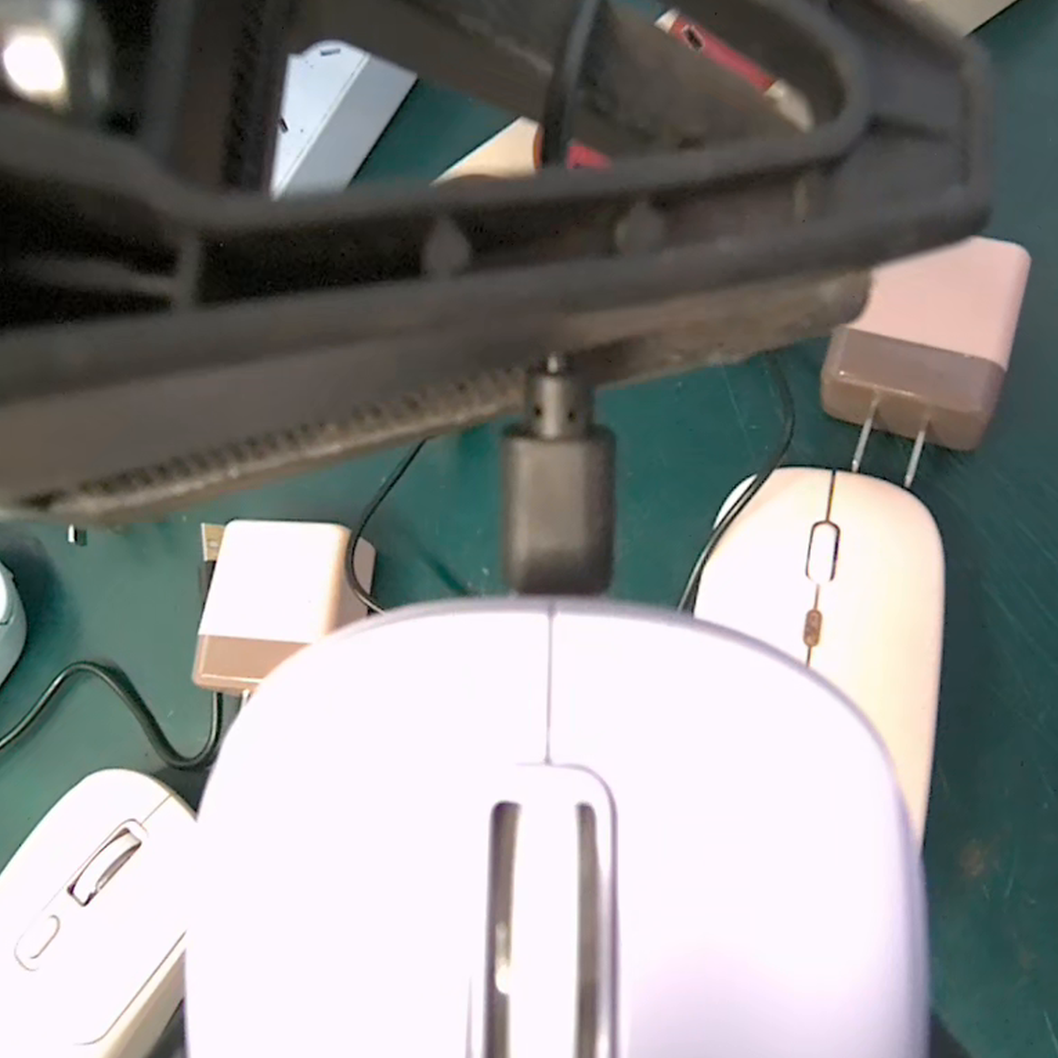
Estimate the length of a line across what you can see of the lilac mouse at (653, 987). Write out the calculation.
True size: about 5.7 cm
Opposite edges: (186, 987), (927, 987)
Size in the image = 927 - 186 = 741 px
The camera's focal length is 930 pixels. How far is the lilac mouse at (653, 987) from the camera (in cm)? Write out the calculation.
Depth = focal length * true size / size in the image = 930 * 5.7 / 741 = 7.2 cm
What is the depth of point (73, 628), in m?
0.304
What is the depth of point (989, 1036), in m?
0.206
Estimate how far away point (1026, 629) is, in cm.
22.8
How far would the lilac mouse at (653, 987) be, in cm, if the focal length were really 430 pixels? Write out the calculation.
Depth = focal length * true size / size in the image = 430 * 5.7 / 741 = 3.3 cm
